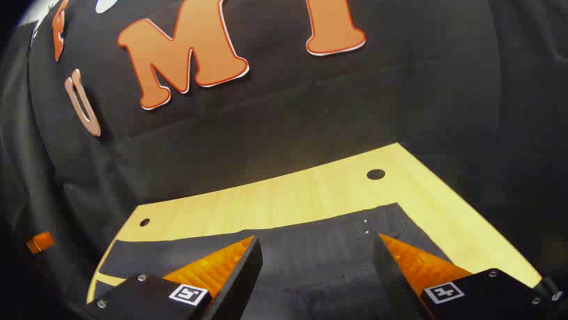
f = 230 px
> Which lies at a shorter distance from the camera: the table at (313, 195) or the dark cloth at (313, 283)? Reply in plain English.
The dark cloth sits closer.
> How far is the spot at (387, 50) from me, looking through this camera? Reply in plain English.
Around 529 mm.
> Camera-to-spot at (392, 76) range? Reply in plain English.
It's about 583 mm away.
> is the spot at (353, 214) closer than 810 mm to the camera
Yes.
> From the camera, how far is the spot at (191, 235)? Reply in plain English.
Somewhere near 581 mm.
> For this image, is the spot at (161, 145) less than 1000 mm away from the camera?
Yes.
